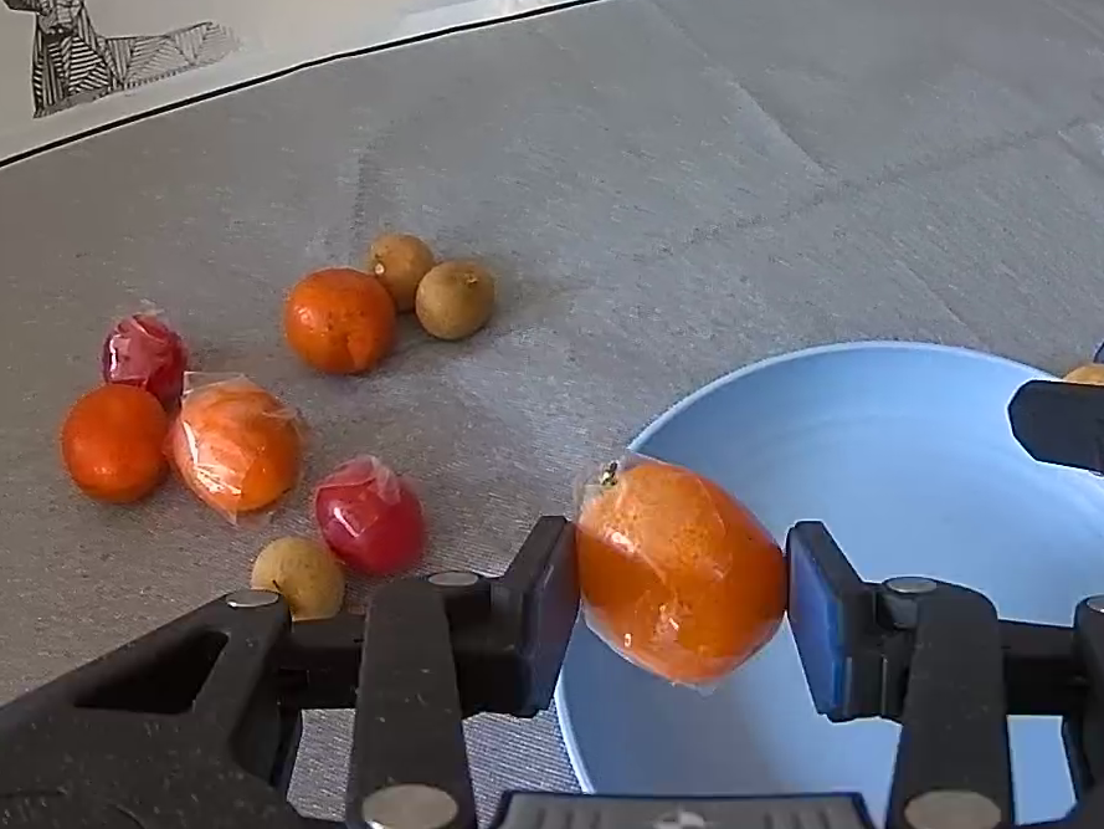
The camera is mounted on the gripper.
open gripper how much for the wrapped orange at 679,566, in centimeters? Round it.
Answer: ~4 cm
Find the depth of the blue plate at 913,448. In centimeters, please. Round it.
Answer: ~28 cm
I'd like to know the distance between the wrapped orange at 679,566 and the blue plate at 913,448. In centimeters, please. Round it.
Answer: ~16 cm
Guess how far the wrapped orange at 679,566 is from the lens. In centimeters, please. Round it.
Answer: ~14 cm
